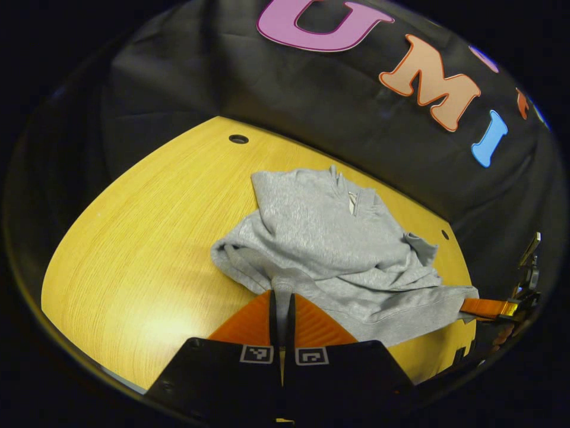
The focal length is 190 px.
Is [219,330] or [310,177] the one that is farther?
[310,177]

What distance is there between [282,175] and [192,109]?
35.4cm

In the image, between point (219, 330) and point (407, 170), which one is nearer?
point (219, 330)

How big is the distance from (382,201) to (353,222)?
0.474 ft

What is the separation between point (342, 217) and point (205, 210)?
227 millimetres

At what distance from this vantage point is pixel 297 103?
15.23 inches

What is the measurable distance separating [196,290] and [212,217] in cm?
12.3

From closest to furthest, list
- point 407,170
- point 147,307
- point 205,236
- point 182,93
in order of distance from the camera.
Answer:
point 147,307
point 205,236
point 182,93
point 407,170

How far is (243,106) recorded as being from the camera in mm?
408

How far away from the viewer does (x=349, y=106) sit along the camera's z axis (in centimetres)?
37.2

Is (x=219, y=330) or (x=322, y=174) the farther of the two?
(x=322, y=174)

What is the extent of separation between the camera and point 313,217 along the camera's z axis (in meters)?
0.26

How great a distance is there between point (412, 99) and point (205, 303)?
0.60 m

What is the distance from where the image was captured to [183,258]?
8.17 inches

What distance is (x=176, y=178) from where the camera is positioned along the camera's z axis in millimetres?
294

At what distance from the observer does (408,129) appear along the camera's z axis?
38.8 centimetres

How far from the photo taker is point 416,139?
0.40m

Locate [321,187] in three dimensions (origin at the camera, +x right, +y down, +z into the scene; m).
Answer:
(0.074, -0.061, 0.378)

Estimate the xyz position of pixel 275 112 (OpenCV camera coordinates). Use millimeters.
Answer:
(-25, -292, 417)

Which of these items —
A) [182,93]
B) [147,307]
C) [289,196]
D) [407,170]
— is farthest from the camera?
[407,170]

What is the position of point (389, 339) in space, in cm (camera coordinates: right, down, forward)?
(13.5, 18.2, 16.5)

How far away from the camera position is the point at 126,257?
17.3 cm

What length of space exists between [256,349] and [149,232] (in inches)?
9.13
